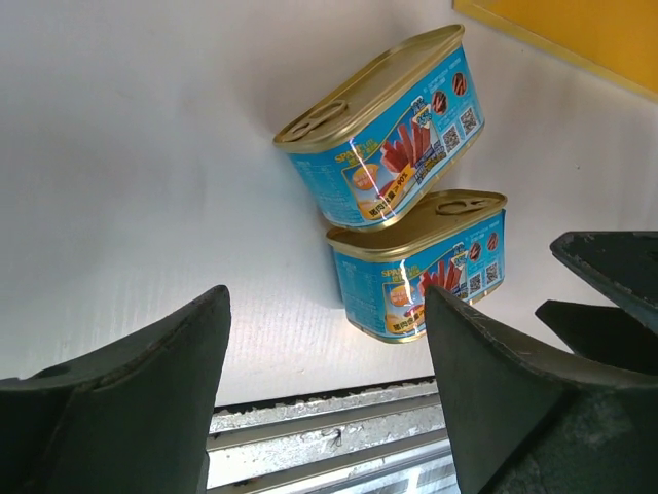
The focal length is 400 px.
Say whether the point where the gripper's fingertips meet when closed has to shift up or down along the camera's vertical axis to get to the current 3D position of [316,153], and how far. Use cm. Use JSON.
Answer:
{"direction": "up", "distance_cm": 5.7}

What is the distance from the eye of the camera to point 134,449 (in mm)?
76

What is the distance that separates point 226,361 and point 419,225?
116 millimetres

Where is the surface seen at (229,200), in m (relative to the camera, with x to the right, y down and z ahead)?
(-0.047, -0.022, 0.185)

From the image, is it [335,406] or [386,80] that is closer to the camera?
[386,80]

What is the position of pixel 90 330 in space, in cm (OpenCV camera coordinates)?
(-9.8, 3.4, 16.1)

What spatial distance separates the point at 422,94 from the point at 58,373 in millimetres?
159

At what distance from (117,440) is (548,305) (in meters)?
0.255

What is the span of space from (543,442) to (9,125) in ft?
0.594

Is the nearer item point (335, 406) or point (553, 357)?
point (553, 357)

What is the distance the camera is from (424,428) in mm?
285

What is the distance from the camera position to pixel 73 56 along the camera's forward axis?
0.145 metres

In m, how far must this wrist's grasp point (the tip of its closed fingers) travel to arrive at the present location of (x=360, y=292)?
0.052

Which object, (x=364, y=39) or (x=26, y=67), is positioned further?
(x=364, y=39)

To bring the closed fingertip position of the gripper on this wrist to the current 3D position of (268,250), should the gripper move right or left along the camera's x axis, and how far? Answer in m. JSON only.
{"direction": "left", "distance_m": 0.029}

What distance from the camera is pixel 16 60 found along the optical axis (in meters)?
0.137

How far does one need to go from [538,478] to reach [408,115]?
137mm

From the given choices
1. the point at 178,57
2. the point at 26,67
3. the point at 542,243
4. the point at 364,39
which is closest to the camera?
the point at 26,67

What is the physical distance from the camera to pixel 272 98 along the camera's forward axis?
0.622 feet

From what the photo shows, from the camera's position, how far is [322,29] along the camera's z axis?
0.198 metres

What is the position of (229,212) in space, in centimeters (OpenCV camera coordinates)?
(-4.8, -1.6, 18.6)

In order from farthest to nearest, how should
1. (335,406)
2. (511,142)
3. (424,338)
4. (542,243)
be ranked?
(542,243) > (511,142) > (424,338) > (335,406)

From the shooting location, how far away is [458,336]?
111mm

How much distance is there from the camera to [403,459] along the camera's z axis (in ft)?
0.910

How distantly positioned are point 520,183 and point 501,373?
26.3cm

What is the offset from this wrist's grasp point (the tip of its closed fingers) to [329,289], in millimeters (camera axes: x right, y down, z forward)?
(1, 5, 74)

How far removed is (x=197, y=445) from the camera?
0.112 meters
